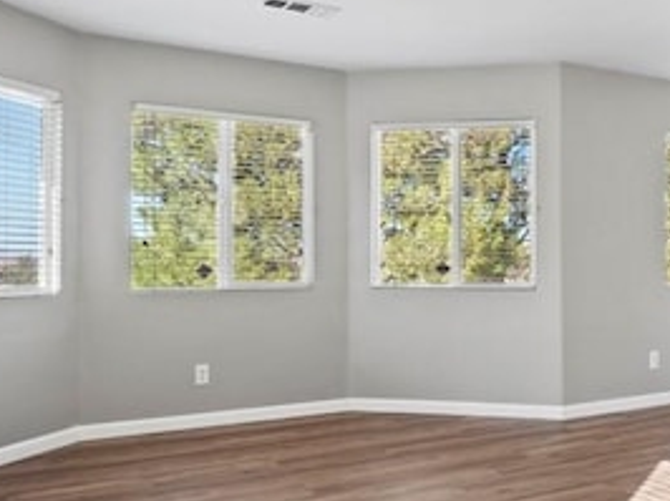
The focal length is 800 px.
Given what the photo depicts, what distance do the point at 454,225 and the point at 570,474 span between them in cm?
229

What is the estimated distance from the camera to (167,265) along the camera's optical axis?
563cm

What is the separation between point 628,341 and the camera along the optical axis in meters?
5.81

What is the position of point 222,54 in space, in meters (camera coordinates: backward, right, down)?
(-5.84, -0.72, -1.35)

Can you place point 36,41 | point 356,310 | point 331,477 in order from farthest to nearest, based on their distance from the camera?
point 356,310, point 36,41, point 331,477

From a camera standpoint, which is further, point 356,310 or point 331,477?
point 356,310

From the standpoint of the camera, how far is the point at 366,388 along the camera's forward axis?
6083 mm

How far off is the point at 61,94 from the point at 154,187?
30.4 inches

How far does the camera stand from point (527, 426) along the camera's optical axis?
5325mm

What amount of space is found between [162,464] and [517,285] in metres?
2.65

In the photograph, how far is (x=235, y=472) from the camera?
4488 mm

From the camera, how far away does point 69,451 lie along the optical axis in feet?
16.8

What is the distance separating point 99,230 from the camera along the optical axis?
547 centimetres

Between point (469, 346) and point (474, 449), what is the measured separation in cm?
119

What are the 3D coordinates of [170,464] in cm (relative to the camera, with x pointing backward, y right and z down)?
(-472, -89, 122)

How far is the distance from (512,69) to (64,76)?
2.96 meters

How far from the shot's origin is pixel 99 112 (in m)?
5.52

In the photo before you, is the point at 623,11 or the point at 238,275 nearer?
the point at 623,11

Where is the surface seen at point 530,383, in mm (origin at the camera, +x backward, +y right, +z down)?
(-5627, 1433, 977)

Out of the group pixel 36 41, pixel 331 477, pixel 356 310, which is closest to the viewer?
pixel 331 477

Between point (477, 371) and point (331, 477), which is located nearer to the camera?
point (331, 477)

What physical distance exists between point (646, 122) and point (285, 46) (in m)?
2.78

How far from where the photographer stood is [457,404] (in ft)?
19.1
